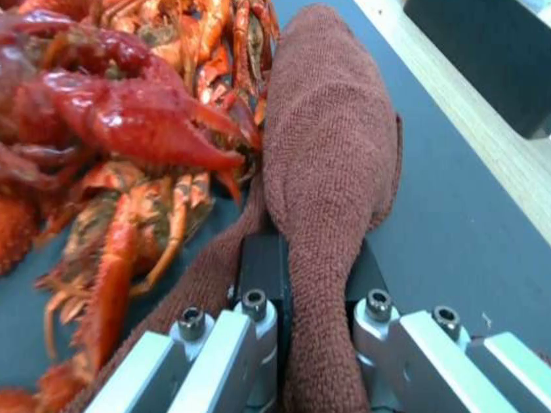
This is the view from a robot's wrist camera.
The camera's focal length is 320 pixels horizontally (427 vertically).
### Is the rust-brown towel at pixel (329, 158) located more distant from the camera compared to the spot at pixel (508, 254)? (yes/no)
No

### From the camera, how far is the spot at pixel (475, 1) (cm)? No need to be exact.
41

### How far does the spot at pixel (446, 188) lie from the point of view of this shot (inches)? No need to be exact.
9

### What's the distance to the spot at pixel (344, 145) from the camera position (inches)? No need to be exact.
5

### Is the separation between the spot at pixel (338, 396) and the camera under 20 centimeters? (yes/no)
Yes

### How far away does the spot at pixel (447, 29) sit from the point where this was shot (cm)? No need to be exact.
44

